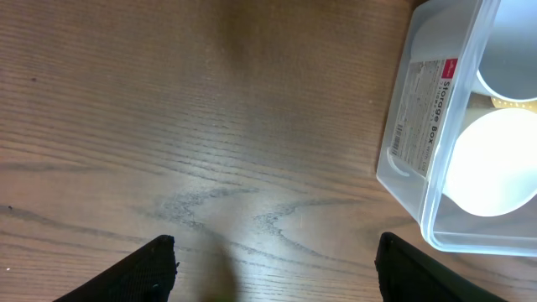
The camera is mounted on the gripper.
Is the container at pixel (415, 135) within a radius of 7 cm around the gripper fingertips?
No

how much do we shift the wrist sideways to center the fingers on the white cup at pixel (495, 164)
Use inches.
I'd say 6.0 in right.

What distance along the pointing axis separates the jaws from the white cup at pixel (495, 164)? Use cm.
Still 9.0 cm.

